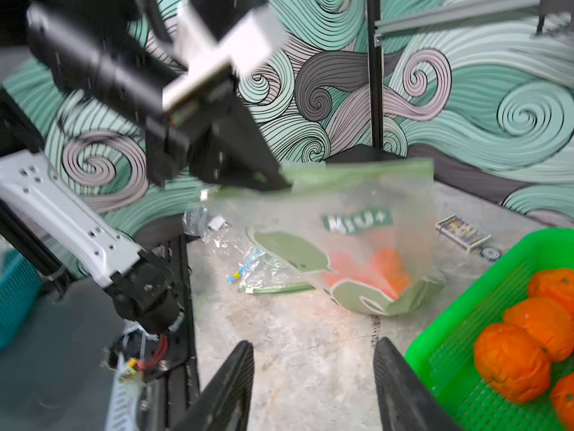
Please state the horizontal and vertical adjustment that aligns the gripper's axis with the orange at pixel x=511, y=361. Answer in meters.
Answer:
Right by 0.226 meters, then down by 0.173 meters.
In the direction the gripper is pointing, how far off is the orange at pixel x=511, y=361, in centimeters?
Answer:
11.3 centimeters.
